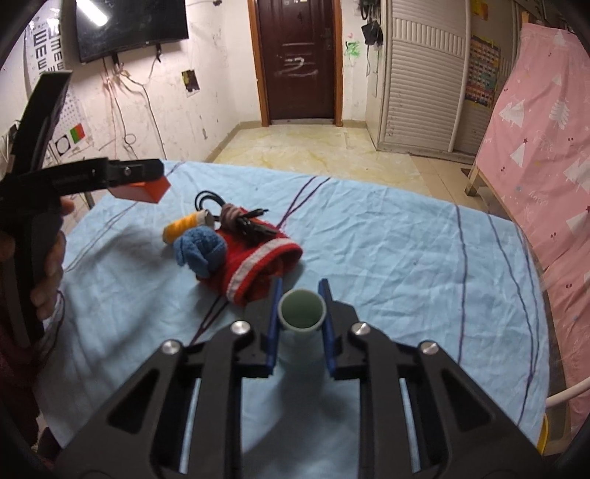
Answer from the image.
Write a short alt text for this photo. Gripper working over a cloth-covered table indoors
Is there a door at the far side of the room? Yes, a dark brown one.
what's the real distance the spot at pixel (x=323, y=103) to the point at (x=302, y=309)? Looks like 2.565 m.
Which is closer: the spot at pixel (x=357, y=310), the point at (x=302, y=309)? The point at (x=302, y=309) is closer to the camera.
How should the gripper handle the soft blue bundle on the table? Close on it gently from both sides and lift slowly so that nothing tangled with it gets dragged along.
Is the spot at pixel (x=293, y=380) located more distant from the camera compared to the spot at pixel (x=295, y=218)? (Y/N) N.
